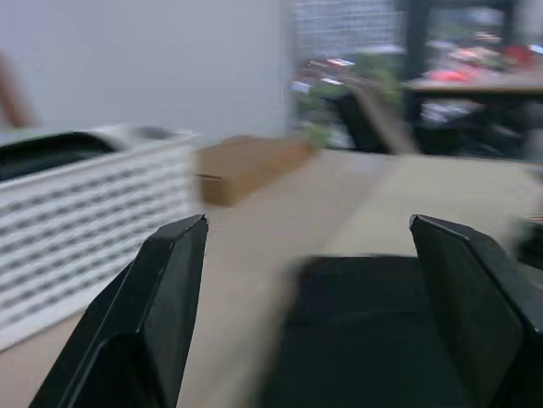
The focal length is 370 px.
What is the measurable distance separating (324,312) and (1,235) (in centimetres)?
24.3

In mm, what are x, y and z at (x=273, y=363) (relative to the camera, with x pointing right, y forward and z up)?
(2, 230, -102)

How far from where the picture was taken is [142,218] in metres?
0.343

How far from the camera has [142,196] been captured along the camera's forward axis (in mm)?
339

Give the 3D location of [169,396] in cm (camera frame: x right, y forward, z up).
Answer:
(-1.9, 6.8, -3.6)

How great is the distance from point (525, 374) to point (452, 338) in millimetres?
18

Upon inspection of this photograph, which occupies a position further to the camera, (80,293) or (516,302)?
(80,293)

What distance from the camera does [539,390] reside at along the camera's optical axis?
0.193ft

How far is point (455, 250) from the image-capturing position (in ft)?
0.258

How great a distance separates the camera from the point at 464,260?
0.075 m

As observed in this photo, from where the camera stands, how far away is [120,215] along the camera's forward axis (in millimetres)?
328

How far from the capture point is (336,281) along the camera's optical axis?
1.005 feet

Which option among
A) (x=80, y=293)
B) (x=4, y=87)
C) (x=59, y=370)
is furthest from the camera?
(x=4, y=87)

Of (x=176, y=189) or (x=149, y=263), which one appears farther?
(x=176, y=189)

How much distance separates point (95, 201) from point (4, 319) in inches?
4.37

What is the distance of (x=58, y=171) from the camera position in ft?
0.941

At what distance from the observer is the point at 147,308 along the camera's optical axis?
61 mm

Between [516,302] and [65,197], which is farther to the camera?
[65,197]

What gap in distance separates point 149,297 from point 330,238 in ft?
1.250

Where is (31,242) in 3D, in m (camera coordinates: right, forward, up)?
(-0.184, 0.283, -0.030)

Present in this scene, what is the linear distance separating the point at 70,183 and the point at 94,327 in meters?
0.270

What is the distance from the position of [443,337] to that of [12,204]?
0.975 ft

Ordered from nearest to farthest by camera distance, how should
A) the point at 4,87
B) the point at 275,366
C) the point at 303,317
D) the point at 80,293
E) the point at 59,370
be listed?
1. the point at 59,370
2. the point at 275,366
3. the point at 303,317
4. the point at 80,293
5. the point at 4,87
